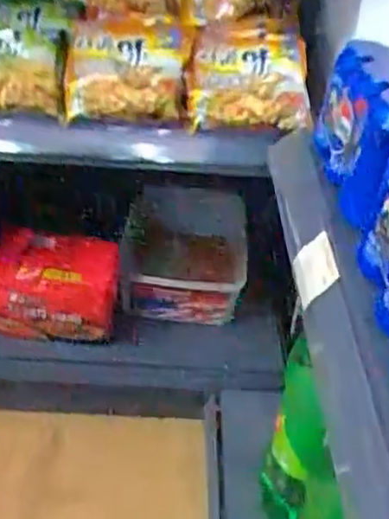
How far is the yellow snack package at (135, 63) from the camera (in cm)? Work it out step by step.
Edge pixels: (66, 59), (189, 58)
Physical span ≈ 16.1 cm
Span in the image = sqrt((189 - 66)^2 + (59 - 58)^2) = 123 px
Focal length ≈ 680 px
Depth = focal length * physical span / span in the image = 680 * 16.1 / 123 = 89.0 cm
